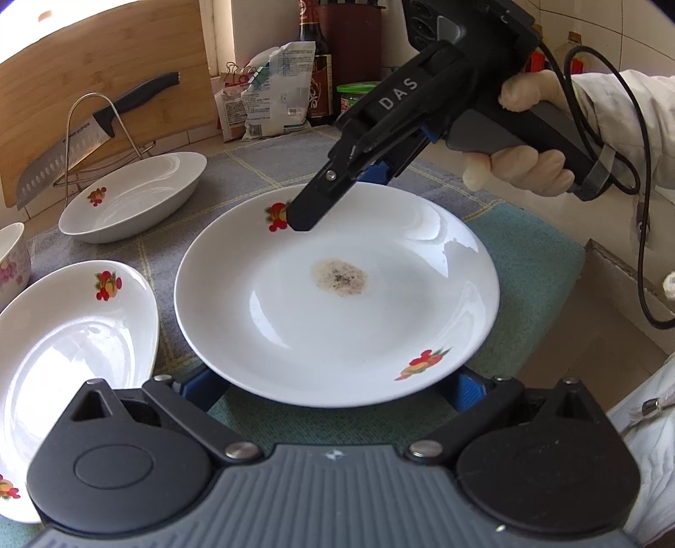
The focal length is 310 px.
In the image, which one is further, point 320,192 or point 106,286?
point 106,286

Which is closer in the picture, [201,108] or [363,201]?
[363,201]

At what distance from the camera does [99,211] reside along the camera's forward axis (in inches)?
11.48

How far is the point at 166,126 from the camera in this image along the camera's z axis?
1.145ft

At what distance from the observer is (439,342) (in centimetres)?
14.7

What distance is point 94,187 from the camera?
0.976ft

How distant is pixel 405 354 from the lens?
151 mm

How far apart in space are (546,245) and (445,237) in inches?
5.06

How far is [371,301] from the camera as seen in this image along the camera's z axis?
0.597 feet

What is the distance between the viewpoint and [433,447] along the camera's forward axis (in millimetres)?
62

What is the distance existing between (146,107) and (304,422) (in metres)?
0.433

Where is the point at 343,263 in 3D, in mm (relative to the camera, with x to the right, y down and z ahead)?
(6, -13, 205)

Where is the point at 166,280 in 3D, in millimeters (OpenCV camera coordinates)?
(-125, -2, 210)

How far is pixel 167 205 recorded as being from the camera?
0.801 ft

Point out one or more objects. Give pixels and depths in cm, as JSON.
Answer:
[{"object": "stained plate", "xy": [338, 295], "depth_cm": 18.5}, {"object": "grey checked mat", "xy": [253, 168], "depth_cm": 35.6}]

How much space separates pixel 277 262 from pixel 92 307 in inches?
5.53

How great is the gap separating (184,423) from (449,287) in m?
0.153

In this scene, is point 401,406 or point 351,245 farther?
point 351,245
